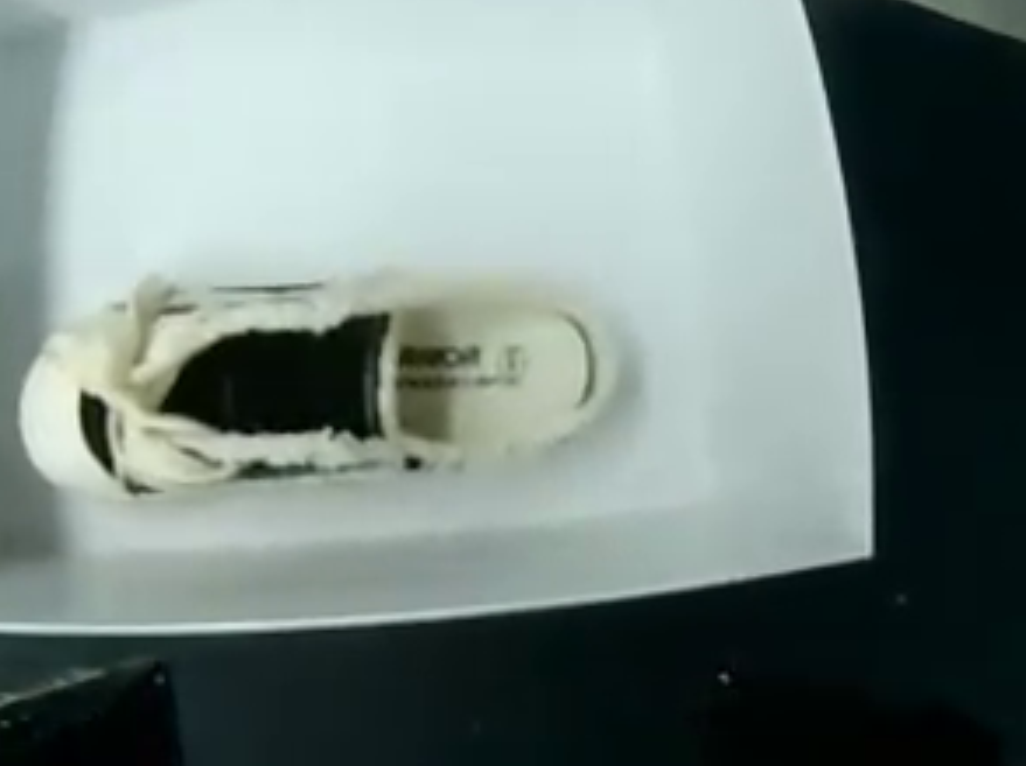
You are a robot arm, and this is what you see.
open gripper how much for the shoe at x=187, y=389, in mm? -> 67 mm
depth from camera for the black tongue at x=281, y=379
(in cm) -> 27.8 cm
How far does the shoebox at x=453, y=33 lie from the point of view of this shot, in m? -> 0.340 m
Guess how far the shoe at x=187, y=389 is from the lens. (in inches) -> 11.1 in
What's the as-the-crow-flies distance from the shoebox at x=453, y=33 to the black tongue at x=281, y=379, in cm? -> 20.3 cm
